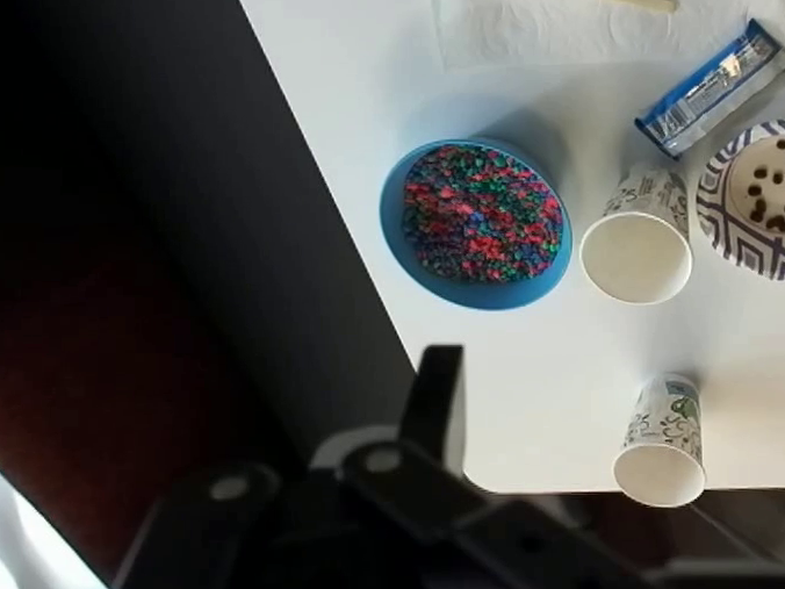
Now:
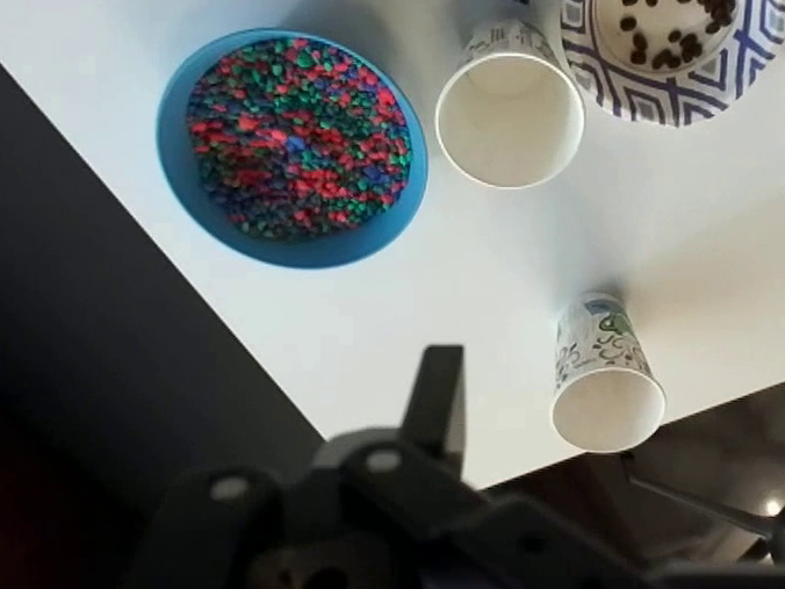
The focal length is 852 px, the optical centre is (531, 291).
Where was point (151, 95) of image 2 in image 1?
[385, 157]
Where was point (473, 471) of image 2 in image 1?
[544, 479]
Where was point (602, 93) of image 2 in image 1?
[717, 240]
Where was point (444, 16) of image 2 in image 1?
[612, 152]
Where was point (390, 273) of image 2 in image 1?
[521, 317]
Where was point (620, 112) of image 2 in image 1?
[729, 256]
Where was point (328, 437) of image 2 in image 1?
hidden
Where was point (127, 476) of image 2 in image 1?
[273, 386]
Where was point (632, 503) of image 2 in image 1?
[685, 528]
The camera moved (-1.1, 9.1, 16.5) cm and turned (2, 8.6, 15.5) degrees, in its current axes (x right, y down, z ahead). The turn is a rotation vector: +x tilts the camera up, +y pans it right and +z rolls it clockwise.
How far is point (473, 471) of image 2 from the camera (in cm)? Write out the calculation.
Match in image 1: (544, 479)
Lens distortion: small
With the camera's turn undone = (544, 479) rotated by (-2, -8.6, -15.5) degrees = (471, 518)
Disparity in y = 518 - 471 = 47 px
Pixels from centre = 518 - 291 = 227 px
Depth = (focal length · move down - pixels from centre · move ahead) / disparity = (852 · 9.1 - 227 · 16.5) / 47 = (7753.2 - 3745.5) / 47 = 4007.7 / 47 = 85.3 cm
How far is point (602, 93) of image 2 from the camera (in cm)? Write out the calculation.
Match in image 1: (717, 240)
Lens distortion: small
With the camera's turn undone = (717, 240) rotated by (-2, -8.6, -15.5) degrees = (572, 240)
Disparity in y = 240 - 93 = 147 px
Pixels from centre = 240 - 291 = -51 px
Depth = (focal length · move down - pixels from centre · move ahead) / disparity = (852 · 9.1 - (-51) · 16.5) / 147 = (7753.2 - (-841.5)) / 147 = 8594.7 / 147 = 58.5 cm
